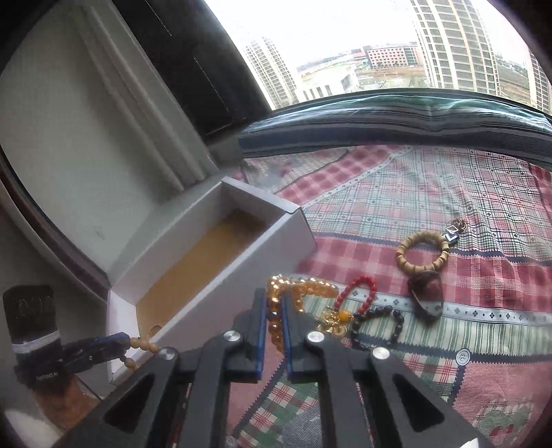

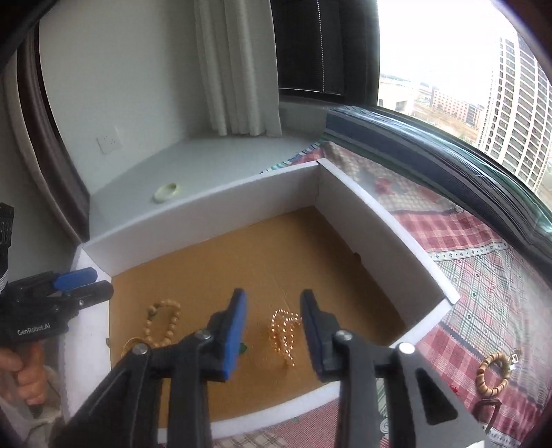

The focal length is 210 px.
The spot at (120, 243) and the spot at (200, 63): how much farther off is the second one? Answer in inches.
11.3 inches
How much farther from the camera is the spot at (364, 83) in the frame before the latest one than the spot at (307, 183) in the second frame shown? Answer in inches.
5.7 inches
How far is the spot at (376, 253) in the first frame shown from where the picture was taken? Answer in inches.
12.9 inches
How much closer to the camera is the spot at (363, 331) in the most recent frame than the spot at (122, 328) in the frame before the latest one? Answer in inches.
5.5 inches
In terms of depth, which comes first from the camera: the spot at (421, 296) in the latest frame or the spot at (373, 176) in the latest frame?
The spot at (421, 296) in the latest frame
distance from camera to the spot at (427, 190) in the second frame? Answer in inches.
16.3 inches
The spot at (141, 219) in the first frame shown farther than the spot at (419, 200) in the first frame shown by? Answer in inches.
25.9 inches
